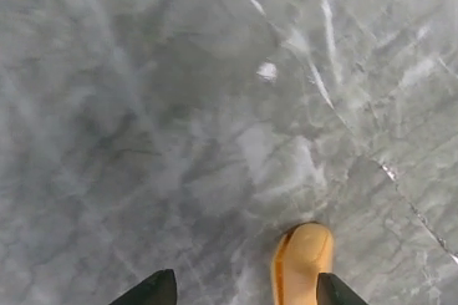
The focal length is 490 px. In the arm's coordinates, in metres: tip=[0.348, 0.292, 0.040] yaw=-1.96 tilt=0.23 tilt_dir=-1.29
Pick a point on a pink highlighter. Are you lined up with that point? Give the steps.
Pink highlighter: at (305, 250)
Going straight down, the gripper lands at: (233, 228)
Gap right in the picture ≈ 0.022 m
Gap up in the picture ≈ 0.000 m
Picture right, in the arm's axes = (cos(yaw), sin(yaw)) = (cos(-1.96), sin(-1.96)) = (-0.379, -0.925)
Picture up, in the arm's axes = (-sin(yaw), cos(yaw)) = (0.925, -0.379)
Move = gap right × picture right + gap up × picture up = 0.022 × (-0.379, -0.925) + 0.000 × (0.925, -0.379) = (-0.008, -0.020) m
Target = tip + move = (0.348, 0.292) + (-0.008, -0.020) = (0.340, 0.272) m
Length of the move = √((-0.008)² + (-0.020)²) = 0.022 m
Lined up (within 0.02 m)? 0.022 ≥ 0.02, so no
